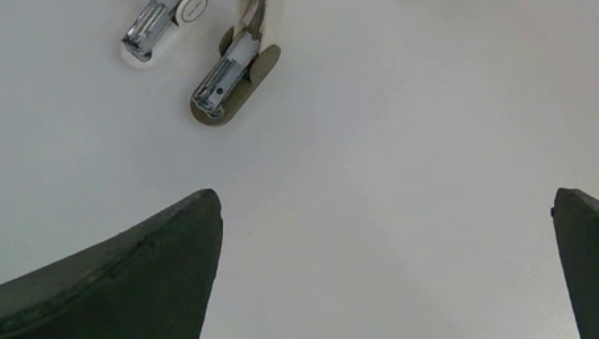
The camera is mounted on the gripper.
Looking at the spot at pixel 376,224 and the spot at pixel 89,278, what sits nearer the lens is the spot at pixel 89,278.
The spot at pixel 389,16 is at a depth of 34.4 centimetres.
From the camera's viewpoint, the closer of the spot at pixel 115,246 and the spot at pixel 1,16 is the spot at pixel 115,246.
